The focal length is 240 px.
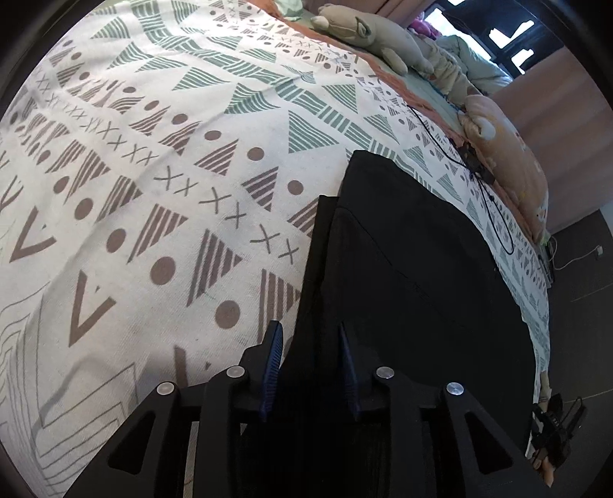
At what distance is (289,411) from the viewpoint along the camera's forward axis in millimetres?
117

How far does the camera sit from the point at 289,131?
219mm

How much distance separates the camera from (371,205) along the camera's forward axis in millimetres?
203

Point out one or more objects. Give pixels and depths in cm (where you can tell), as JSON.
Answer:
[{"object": "orange plush toy", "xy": [513, 153]}, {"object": "patterned bedspread", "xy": [153, 172], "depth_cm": 13.9}, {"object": "grey plush toy", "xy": [367, 35]}, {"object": "black cable", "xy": [494, 214]}, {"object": "black garment", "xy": [414, 276], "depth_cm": 19.7}]

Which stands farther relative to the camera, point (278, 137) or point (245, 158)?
point (278, 137)

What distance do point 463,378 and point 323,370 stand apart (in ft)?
0.56

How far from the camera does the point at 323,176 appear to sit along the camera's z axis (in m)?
0.22

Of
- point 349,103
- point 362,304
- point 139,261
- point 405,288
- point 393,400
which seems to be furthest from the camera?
point 349,103

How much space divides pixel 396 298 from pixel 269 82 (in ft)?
1.00

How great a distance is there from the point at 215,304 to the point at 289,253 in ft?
0.21

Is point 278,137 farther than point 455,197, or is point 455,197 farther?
point 455,197

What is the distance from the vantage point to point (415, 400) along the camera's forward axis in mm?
59

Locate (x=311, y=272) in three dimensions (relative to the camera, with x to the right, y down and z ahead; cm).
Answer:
(0.3, 0.5, 16.5)

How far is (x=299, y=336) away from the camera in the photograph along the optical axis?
140 mm

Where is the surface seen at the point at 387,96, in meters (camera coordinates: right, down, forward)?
(0.179, -0.378, 0.406)

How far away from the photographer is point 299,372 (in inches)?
5.07

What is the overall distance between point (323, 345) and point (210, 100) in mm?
257

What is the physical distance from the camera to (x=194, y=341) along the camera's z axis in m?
0.12
